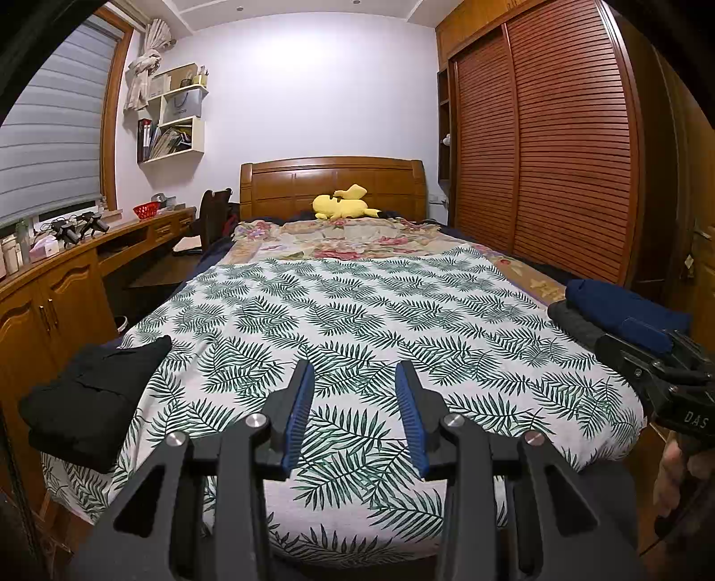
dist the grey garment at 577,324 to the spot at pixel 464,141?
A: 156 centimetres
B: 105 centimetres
A
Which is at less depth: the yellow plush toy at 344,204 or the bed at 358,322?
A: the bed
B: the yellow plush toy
A
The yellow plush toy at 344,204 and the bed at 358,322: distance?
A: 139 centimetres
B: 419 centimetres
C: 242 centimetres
A
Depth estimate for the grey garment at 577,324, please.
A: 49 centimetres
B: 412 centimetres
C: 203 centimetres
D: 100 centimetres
A
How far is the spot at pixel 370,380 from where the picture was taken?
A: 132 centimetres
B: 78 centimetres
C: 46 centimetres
C
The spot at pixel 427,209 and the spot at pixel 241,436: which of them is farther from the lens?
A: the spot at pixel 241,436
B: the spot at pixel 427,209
B
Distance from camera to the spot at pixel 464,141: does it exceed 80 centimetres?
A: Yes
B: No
A
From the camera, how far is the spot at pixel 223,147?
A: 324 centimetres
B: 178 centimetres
B
